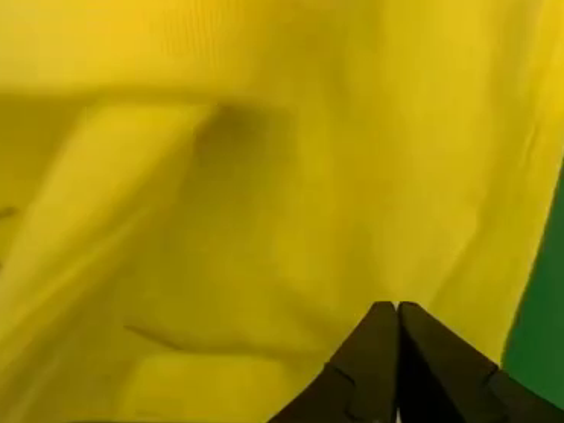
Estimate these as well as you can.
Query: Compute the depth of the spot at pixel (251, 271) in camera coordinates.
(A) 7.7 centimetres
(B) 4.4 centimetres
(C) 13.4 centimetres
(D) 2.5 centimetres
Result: C
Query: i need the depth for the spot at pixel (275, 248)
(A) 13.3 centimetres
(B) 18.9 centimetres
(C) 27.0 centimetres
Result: A
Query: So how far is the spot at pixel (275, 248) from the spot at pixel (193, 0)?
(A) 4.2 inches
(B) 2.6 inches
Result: B
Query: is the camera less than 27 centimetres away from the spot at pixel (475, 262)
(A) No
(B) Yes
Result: B
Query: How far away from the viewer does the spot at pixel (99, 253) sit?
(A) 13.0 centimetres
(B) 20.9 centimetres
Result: A
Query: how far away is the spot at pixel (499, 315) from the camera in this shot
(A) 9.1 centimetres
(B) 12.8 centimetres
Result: B
